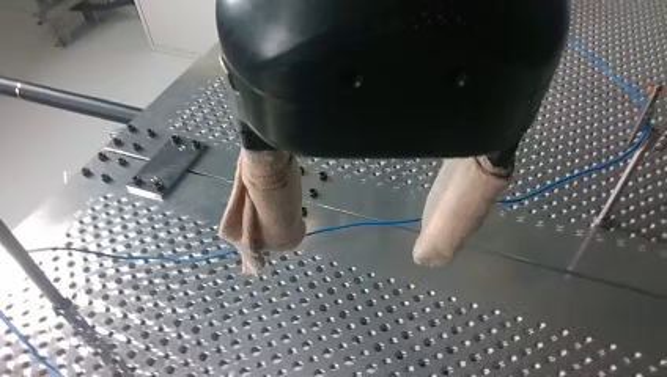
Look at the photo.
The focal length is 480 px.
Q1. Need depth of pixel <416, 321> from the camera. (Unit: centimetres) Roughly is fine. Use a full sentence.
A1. Along the camera's viewing axis, pixel <416, 321> is 44 centimetres out.

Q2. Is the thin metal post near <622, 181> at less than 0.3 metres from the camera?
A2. no

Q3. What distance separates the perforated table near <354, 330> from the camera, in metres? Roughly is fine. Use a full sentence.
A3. The perforated table near <354, 330> has a depth from the camera of 0.43 metres.

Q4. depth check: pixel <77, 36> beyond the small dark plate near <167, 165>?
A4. yes

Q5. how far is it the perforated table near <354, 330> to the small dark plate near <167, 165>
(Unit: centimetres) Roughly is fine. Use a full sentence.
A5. The distance separating the perforated table near <354, 330> and the small dark plate near <167, 165> is roughly 31 centimetres.

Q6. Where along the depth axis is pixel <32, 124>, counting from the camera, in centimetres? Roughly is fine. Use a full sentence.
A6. The distance from the camera to pixel <32, 124> is 180 centimetres.

